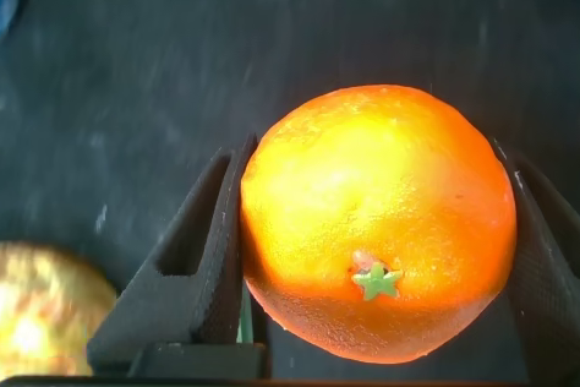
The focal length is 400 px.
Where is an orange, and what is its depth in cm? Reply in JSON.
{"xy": [378, 205], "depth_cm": 8.2}
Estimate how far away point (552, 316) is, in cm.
8.1
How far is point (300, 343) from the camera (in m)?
0.175
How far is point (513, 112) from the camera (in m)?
0.128
